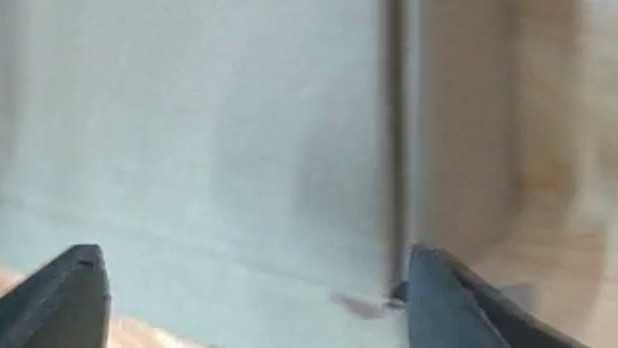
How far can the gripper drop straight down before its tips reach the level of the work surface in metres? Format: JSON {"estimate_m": 0.063}
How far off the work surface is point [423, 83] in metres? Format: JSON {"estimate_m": 0.029}
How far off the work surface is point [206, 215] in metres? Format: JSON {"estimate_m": 0.039}
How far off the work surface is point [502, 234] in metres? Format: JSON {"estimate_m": 0.000}
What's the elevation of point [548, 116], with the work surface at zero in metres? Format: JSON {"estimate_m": 0.000}
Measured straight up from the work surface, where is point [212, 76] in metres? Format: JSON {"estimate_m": 0.038}
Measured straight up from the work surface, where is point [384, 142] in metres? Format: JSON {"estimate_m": 0.035}
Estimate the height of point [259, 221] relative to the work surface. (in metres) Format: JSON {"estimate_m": 0.038}
